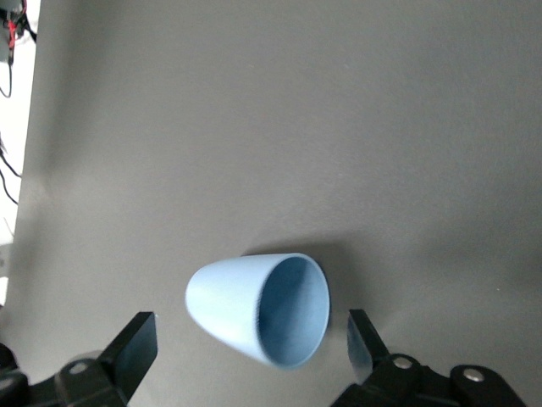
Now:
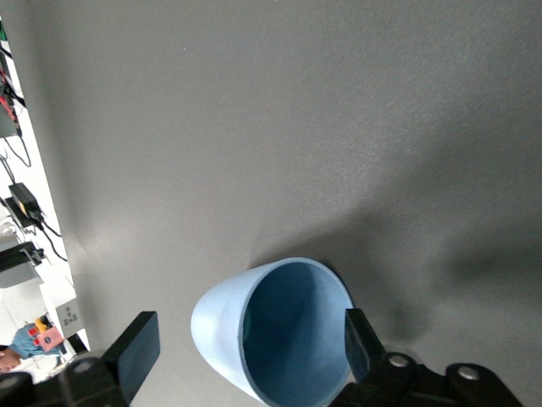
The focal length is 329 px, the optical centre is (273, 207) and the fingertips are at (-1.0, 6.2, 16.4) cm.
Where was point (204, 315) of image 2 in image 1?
[205, 288]
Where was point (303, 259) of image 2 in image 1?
[304, 256]
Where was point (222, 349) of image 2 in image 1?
[228, 320]
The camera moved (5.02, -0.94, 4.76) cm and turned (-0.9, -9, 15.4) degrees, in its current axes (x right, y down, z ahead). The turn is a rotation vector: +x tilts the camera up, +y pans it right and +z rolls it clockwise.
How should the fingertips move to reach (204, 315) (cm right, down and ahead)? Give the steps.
Match in image 1: (205, 288)
Lens distortion: small
Corrected for the turn = (205, 288) rotated by (0.9, 9, -15.4) degrees = (280, 289)
Disparity in x = 280 - 204 = 76 px
Pixels from centre = 280 - 273 = 7 px
Depth = (focal length × move right - pixels from centre × move ahead) / disparity = (329 × 5.02 - 7 × 4.76) / 76 = (1651.58 - 33.32) / 76 = 1618.26 / 76 = 21.3 cm
Right of the camera = (x - centre x) × depth / focal length = (204 - 273) × 21.3 / 329 = -4.5 cm
Down from the camera = (y - centre y) × depth / focal length = (315 - 207) × 21.3 / 329 = 7.0 cm
From the fingertips = (right, down, depth) - fingertips = (-4.5, 7.0, 21.3) - (-1.0, 6.2, 16.4) = (-3.5, 0.8, 4.9) cm
Would the fingertips close on that exact spot? no
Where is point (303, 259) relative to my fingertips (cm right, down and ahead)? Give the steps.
Match in image 1: (304, 256)
Lens distortion: small
Corrected for the turn = (304, 256) rotated by (0.9, 9, -15.4) degrees = (368, 235)
Disparity in x = 368 - 303 = 65 px
Pixels from centre = 368 - 273 = 95 px
Depth = (focal length × move right - pixels from centre × move ahead) / disparity = (329 × 5.02 - 95 × 4.76) / 65 = (1651.58 - 452.2) / 65 = 1199.38 / 65 = 18.5 cm
Right of the camera = (x - centre x) × depth / focal length = (303 - 273) × 18.5 / 329 = 1.7 cm
Down from the camera = (y - centre y) × depth / focal length = (259 - 207) × 18.5 / 329 = 2.9 cm
From the fingertips = (right, down, depth) - fingertips = (1.7, 2.9, 18.5) - (-1.0, 6.2, 16.4) = (2.7, -3.3, 2.1) cm
Would the fingertips close on that exact spot? no
